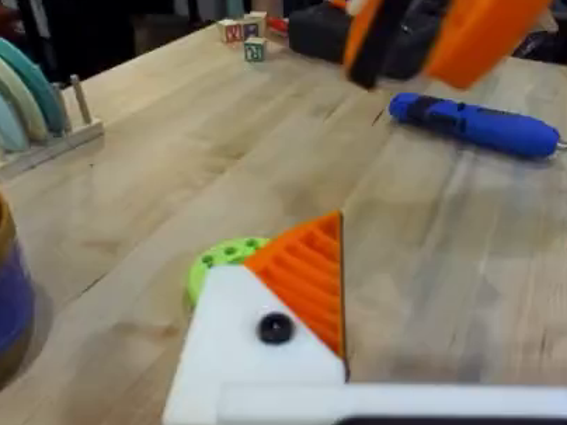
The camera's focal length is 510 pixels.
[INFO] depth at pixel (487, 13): 18 centimetres
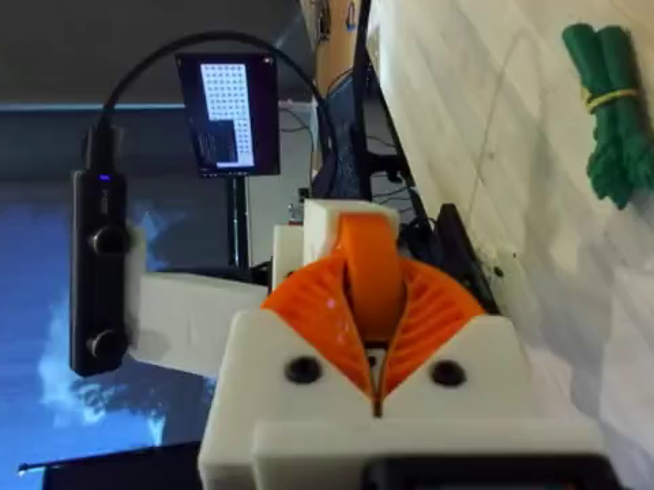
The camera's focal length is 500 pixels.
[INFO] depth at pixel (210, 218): 261 centimetres
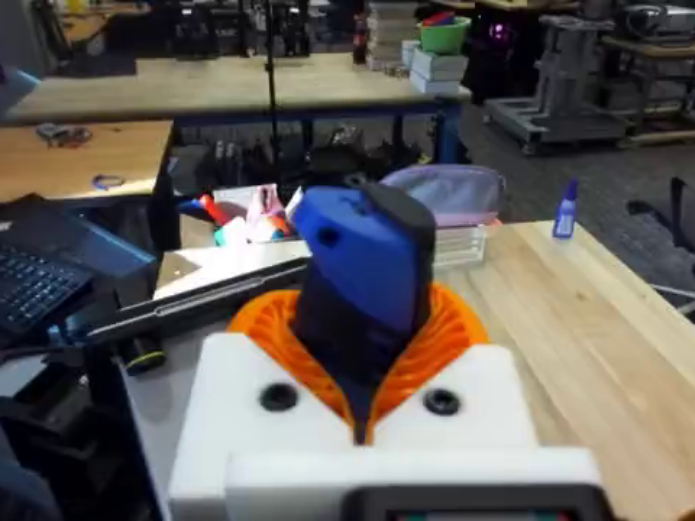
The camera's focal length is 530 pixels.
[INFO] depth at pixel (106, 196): 135 centimetres
